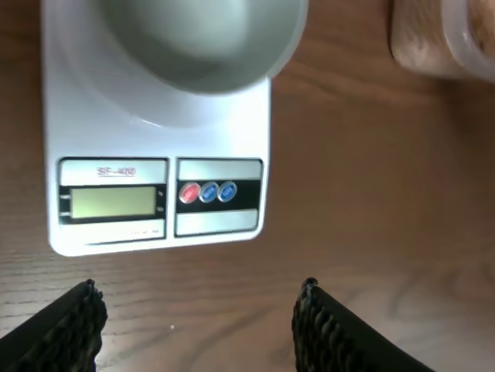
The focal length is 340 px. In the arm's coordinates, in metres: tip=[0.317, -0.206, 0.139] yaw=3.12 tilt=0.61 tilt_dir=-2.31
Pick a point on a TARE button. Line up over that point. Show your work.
TARE button: at (227, 189)
Where the gripper would land: (113, 236)
Offset right in the image ~ 0.078 m
Offset up in the image ~ 0.031 m
Image right, in the arm's axes = (cos(yaw), sin(yaw)) = (cos(3.12), sin(3.12)) = (-1.000, 0.022)
Image up, in the arm's axes = (-sin(yaw), cos(yaw)) = (-0.022, -1.000)
Move = offset right * image right + offset up * image up = 0.078 * (-1.000, 0.022) + 0.031 * (-0.022, -1.000) = (-0.079, -0.029) m
Goal = tip + move = (0.317, -0.206) + (-0.079, -0.029) = (0.238, -0.235) m
Distance to move = sqrt((-0.079)**2 + (-0.029)**2) = 0.084 m
Lined up before moving (within 0.02 m)? 0.084 >= 0.02, so no
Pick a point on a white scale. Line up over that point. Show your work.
White scale: at (159, 149)
Where the gripper would land: (113, 236)
Offset right in the image ~ 0.027 m
Offset up in the image ~ 0.057 m
Image right, in the arm's axes = (cos(yaw), sin(yaw)) = (cos(3.12), sin(3.12)) = (-1.000, 0.022)
Image up, in the arm's axes = (-sin(yaw), cos(yaw)) = (-0.022, -1.000)
Move = offset right * image right + offset up * image up = 0.027 * (-1.000, 0.022) + 0.057 * (-0.022, -1.000) = (-0.028, -0.056) m
Goal = tip + move = (0.317, -0.206) + (-0.028, -0.056) = (0.289, -0.262) m
Distance to move = sqrt((-0.028)**2 + (-0.056)**2) = 0.063 m
Lined up before moving (within 0.02 m)? 0.063 >= 0.02, so no
